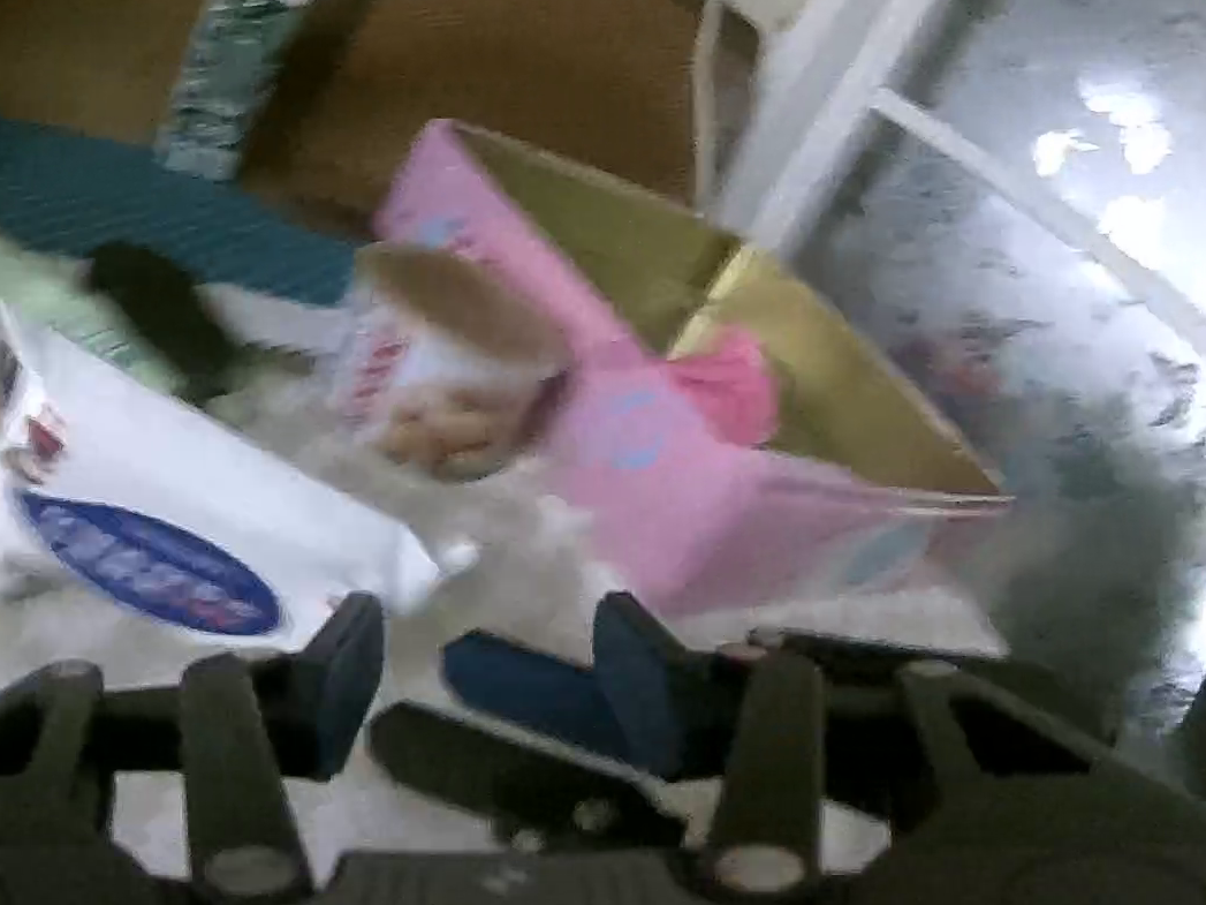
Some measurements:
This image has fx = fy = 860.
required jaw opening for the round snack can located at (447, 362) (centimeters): 7.2
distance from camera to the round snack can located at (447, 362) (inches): 11.3
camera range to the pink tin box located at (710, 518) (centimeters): 28.5
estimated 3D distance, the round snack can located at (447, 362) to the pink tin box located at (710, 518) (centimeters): 10.3
